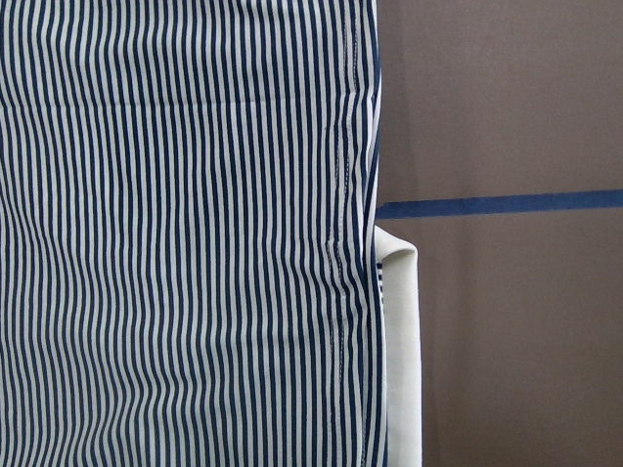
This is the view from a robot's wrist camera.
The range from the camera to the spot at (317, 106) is 0.265 m.
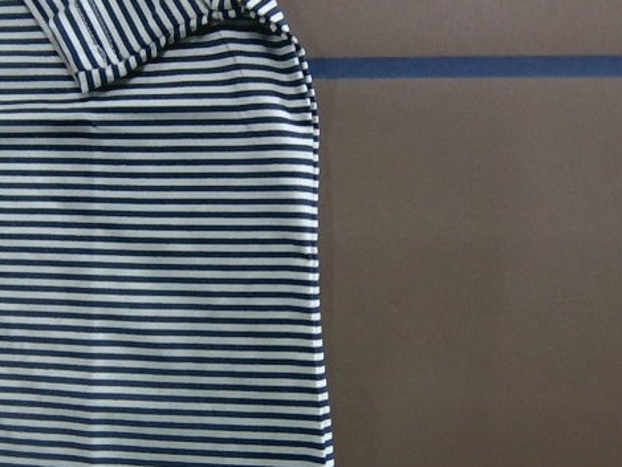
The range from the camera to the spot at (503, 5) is 0.287 m.
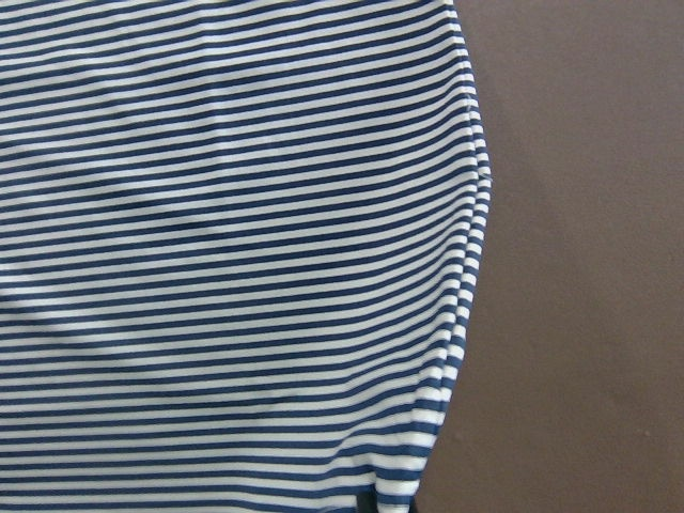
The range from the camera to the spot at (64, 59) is 0.237 m.
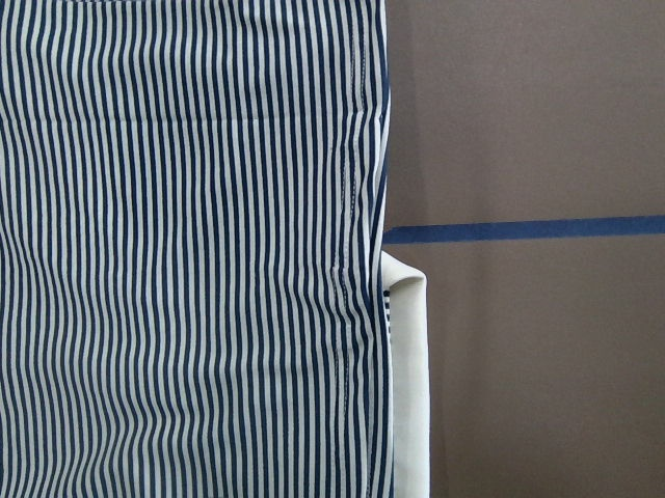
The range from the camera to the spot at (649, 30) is 0.257 m.
